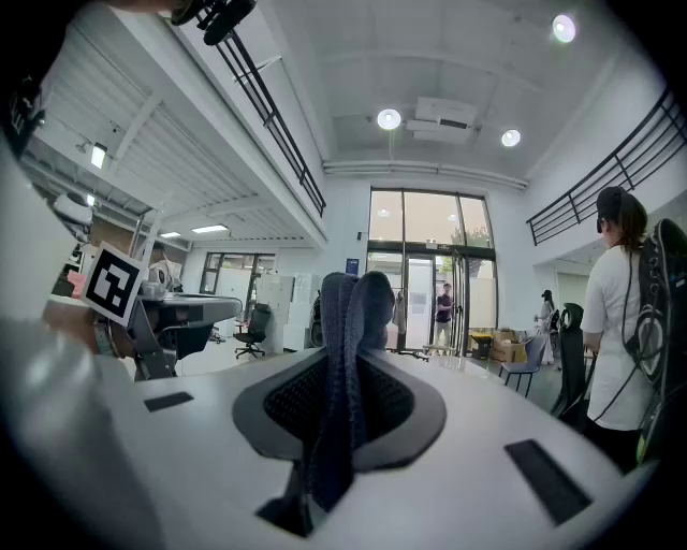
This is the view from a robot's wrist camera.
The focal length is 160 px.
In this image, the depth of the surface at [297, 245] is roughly 3.92 m.
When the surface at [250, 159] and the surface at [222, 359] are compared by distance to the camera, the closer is the surface at [250, 159].
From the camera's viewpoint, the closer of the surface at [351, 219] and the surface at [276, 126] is the surface at [276, 126].
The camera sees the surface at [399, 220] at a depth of 3.89 m.
